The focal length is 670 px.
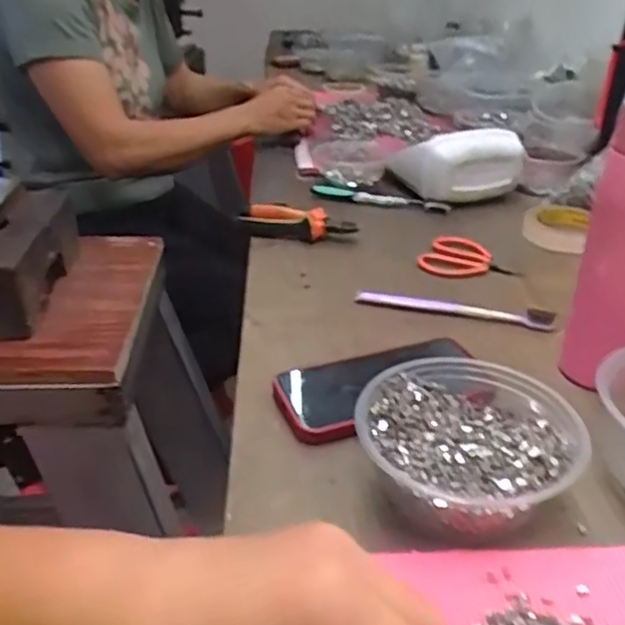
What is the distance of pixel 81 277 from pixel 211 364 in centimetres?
33.7

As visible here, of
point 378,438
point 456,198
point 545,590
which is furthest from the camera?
point 456,198

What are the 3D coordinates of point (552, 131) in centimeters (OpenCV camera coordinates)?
(36.1, -27.3, 100.8)

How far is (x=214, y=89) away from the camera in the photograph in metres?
1.226

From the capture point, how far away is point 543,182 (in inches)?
39.08

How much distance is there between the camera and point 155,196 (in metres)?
1.234

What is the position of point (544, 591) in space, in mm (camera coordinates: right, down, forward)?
(124, 149, 357)

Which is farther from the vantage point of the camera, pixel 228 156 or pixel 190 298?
pixel 228 156

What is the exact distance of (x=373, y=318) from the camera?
645 millimetres

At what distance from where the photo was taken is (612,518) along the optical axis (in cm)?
42.4

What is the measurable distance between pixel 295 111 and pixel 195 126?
16.7cm

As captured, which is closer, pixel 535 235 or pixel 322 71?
pixel 535 235

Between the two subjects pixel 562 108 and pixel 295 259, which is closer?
pixel 295 259

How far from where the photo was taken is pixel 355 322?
25.46 inches

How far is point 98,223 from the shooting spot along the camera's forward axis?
1135 mm

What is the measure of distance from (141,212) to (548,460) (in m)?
0.905

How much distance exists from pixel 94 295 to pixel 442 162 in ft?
1.519

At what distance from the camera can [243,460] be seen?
463 millimetres

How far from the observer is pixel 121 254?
0.829 metres

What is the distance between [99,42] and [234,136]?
24.4 cm

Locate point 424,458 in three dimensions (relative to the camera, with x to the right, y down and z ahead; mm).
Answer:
(68, 88, 405)

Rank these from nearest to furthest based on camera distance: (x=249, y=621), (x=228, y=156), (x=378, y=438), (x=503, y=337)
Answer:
(x=249, y=621) < (x=378, y=438) < (x=503, y=337) < (x=228, y=156)

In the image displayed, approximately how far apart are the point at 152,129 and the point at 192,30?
826mm
